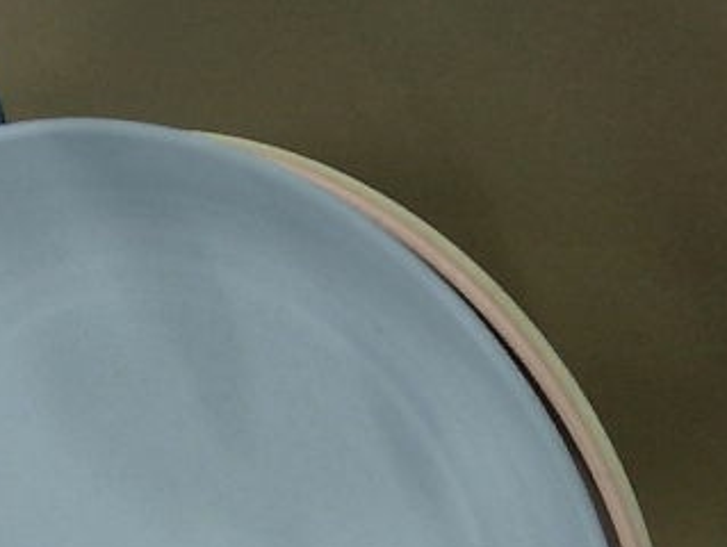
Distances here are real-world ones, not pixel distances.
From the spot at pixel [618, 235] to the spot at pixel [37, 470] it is 16.0 cm.
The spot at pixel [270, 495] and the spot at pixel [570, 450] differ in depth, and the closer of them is the spot at pixel [570, 450].
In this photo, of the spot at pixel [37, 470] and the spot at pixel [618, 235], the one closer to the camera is the spot at pixel [618, 235].
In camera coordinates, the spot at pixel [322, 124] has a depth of 24.6 cm.
